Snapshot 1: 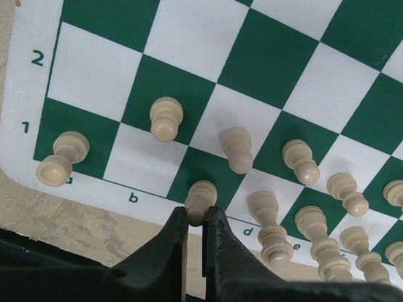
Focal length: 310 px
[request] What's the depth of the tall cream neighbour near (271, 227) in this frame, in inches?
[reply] 6.3
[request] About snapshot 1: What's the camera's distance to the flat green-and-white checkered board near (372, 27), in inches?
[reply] 5.7
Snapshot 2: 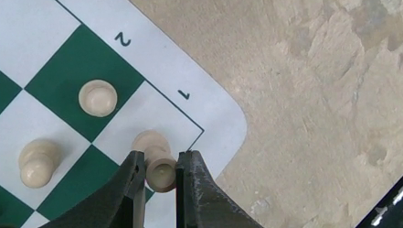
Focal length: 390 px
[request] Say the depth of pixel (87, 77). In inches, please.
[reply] 6.6
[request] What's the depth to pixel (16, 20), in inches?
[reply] 6.2
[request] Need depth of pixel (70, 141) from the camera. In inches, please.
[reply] 6.7
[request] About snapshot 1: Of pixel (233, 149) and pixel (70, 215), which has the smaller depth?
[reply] pixel (233, 149)
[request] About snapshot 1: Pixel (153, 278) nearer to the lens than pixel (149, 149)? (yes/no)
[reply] Yes
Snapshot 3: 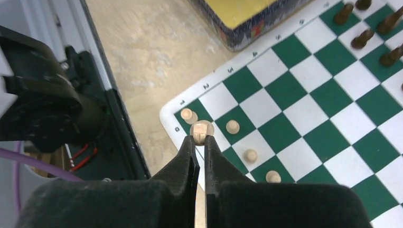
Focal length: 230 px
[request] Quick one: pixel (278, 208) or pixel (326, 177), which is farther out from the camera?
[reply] pixel (326, 177)
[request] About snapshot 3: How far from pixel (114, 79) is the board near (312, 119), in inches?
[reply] 10.4
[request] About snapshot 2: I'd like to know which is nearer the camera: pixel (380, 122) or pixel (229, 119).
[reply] pixel (229, 119)
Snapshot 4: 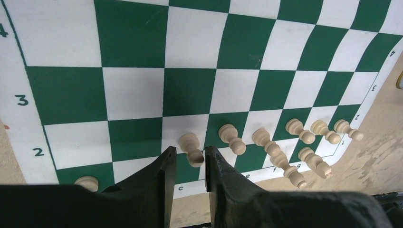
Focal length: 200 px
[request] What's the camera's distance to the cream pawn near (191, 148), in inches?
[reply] 6.3
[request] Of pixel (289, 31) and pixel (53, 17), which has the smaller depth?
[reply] pixel (53, 17)
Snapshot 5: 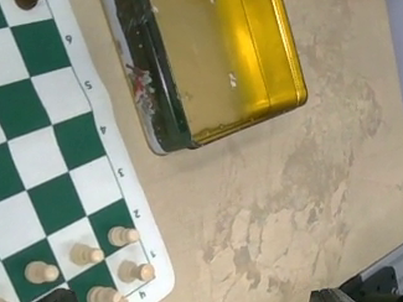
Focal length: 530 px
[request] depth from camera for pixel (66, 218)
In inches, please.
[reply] 15.9
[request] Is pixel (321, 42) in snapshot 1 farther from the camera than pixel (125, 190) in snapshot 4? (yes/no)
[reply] Yes
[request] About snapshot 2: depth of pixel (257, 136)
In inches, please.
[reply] 7.9
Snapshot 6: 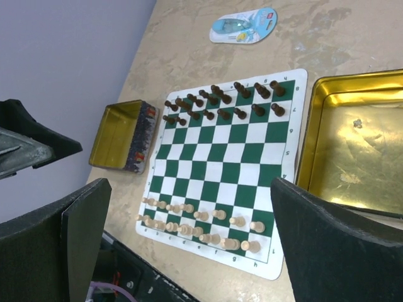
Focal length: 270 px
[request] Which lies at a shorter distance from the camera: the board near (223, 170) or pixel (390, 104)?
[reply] pixel (390, 104)
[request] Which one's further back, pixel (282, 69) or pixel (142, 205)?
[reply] pixel (142, 205)
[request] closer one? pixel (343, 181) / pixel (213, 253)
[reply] pixel (343, 181)
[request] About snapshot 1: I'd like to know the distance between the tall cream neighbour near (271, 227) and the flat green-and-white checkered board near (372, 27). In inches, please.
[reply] 4.3
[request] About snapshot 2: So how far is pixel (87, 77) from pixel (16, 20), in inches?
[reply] 1.4
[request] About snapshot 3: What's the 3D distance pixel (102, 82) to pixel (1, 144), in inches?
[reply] 6.7
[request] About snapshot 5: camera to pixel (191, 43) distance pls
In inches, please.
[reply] 20.2
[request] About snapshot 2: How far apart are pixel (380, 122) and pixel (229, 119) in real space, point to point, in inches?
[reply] 3.7
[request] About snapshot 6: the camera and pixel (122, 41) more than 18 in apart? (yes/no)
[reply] Yes
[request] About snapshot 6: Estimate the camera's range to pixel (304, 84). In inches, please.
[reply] 17.6
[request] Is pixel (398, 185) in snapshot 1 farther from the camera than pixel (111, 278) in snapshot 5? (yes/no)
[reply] No
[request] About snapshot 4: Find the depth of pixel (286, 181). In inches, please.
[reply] 10.2
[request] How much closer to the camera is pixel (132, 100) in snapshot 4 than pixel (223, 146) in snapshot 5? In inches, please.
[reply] 15.5
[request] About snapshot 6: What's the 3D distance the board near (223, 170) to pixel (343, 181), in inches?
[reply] 7.8
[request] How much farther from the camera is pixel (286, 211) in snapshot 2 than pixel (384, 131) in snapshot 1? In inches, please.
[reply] 1.6
